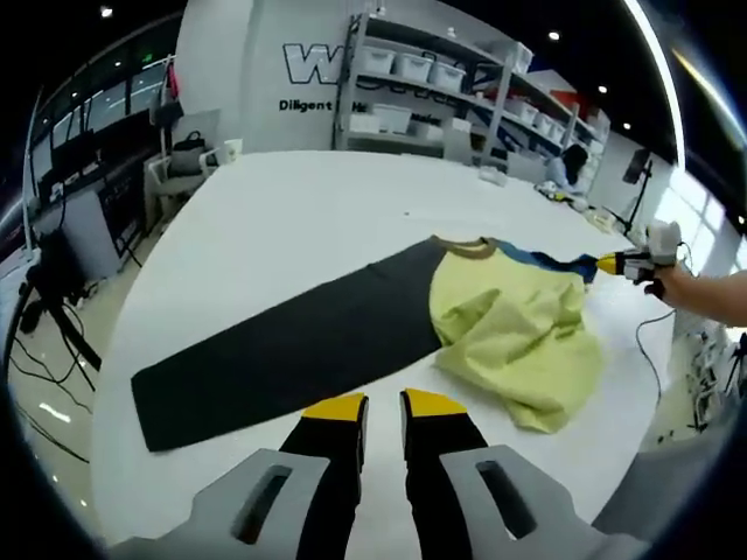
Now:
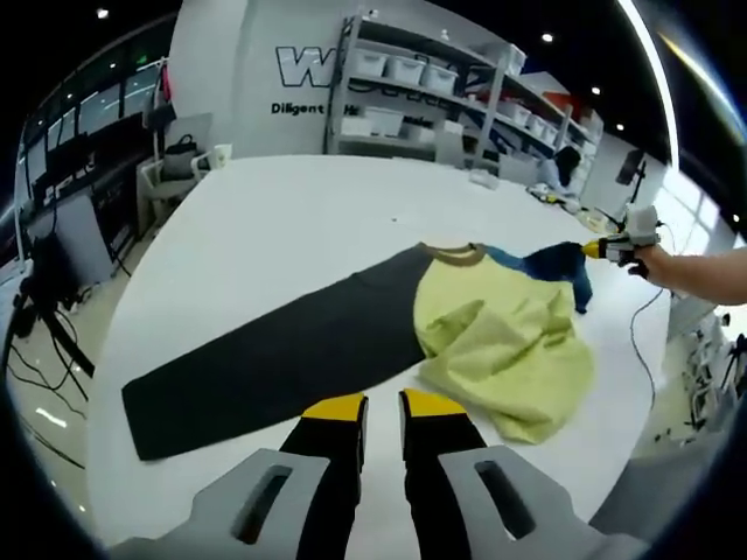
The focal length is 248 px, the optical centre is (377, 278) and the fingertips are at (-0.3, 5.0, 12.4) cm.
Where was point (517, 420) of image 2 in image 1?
[532, 409]
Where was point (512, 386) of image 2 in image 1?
[527, 375]
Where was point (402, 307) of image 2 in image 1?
[417, 297]
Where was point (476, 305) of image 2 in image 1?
[492, 294]
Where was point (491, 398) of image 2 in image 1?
[508, 385]
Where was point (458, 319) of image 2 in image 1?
[473, 308]
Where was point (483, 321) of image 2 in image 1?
[499, 309]
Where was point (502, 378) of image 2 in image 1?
[517, 367]
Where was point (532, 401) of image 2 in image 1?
[546, 391]
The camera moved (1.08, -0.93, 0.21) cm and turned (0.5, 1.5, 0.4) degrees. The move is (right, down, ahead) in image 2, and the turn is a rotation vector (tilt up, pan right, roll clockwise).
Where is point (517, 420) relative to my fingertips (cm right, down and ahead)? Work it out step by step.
Match in image 1: (532, 409)
Lens distortion: too large to triangulate
Depth by eye ≈ 18.2 cm
Right of the camera ≈ 13.5 cm
Down from the camera ≈ 13.8 cm
Offset = (right, down, depth) - fingertips = (13.5, 13.8, 18.2) - (-0.3, 5.0, 12.4) = (13.8, 8.8, 5.8) cm
Would closing now pinch that exact spot? no
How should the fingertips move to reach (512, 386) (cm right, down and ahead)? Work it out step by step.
Match in image 1: (527, 375)
Lens distortion: too large to triangulate
Depth by eye ≈ 21.7 cm
Right of the camera ≈ 14.4 cm
Down from the camera ≈ 11.5 cm
Offset = (right, down, depth) - fingertips = (14.4, 11.5, 21.7) - (-0.3, 5.0, 12.4) = (14.7, 6.5, 9.3) cm
Would closing now pinch that exact spot? no
